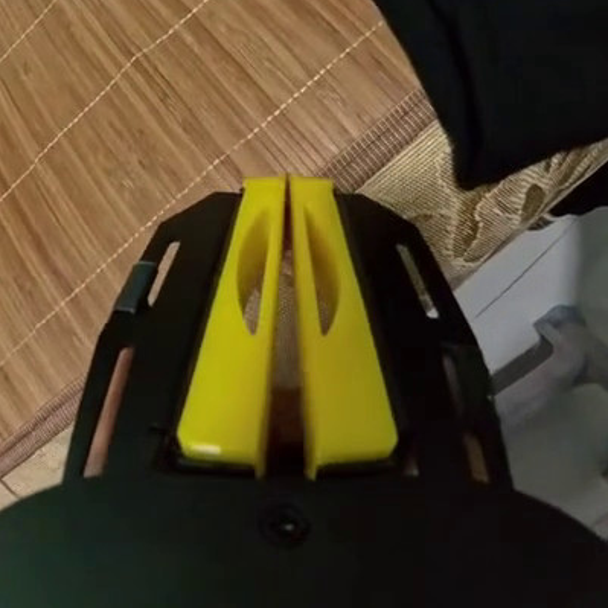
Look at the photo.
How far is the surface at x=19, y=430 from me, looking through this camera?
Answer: 23.9 centimetres
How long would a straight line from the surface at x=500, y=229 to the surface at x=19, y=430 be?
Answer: 32.2 centimetres
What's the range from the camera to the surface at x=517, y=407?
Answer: 80.3 centimetres
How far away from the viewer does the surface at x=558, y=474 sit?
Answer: 93.2 centimetres
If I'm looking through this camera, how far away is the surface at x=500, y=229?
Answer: 23.5 centimetres
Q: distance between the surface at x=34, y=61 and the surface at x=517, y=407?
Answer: 91.5 centimetres
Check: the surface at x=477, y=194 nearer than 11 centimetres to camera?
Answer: No
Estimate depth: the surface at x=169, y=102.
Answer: 19.9 centimetres
